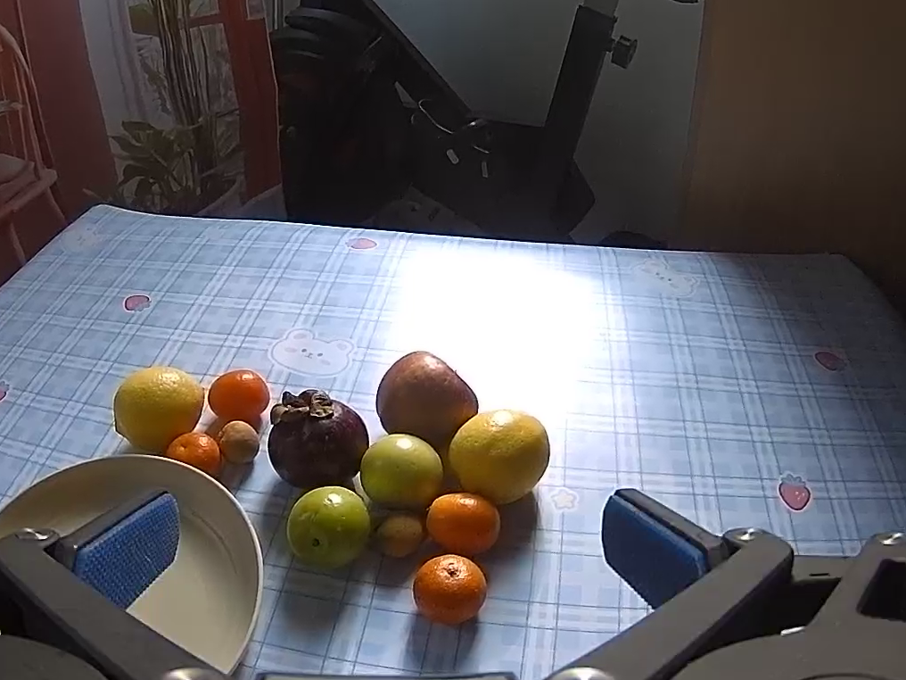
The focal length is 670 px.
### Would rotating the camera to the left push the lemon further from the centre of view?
no

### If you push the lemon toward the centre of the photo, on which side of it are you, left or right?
left

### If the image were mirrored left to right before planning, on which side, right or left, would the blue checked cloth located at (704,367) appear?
left

